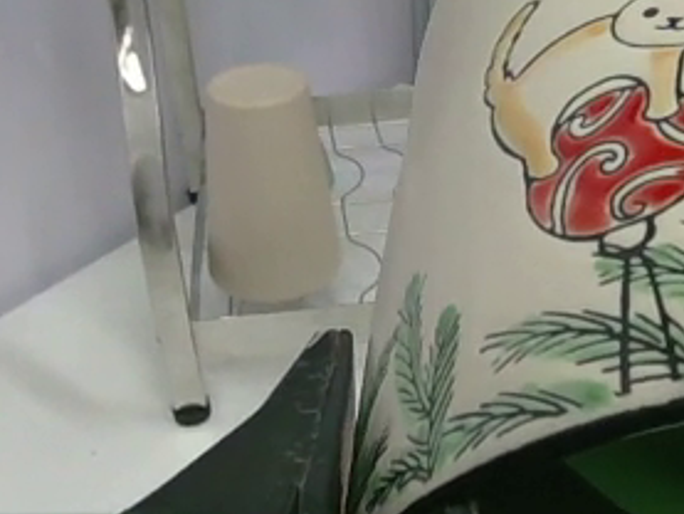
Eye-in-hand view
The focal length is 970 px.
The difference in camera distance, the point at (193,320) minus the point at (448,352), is 466 mm.
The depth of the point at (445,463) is 89 mm.
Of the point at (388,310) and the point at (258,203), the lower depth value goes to the point at (388,310).
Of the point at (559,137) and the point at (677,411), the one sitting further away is the point at (559,137).
